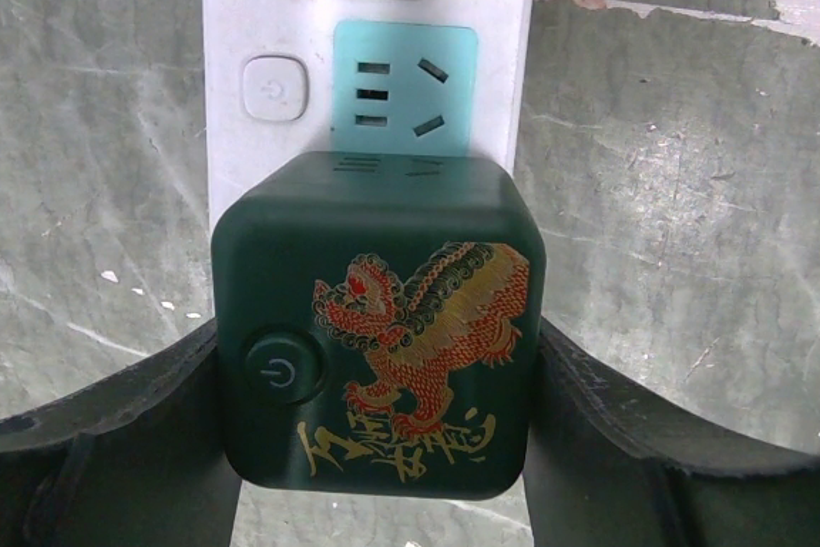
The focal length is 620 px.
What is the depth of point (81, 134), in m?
0.19
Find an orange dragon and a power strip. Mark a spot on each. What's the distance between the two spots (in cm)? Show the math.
Orange dragon: at (429, 324), depth ≈ 10.1 cm
Power strip: at (278, 16), depth ≈ 14.5 cm
Difference across the image ≈ 7.5 cm
Depth difference = 14.5 - 10.1 = 4.4 cm
Straight-line distance = √(difference across the image² + depth difference²) = √(7.5² + 4.4²) = 8.7 cm
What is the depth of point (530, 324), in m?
0.10
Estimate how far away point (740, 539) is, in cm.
5.1
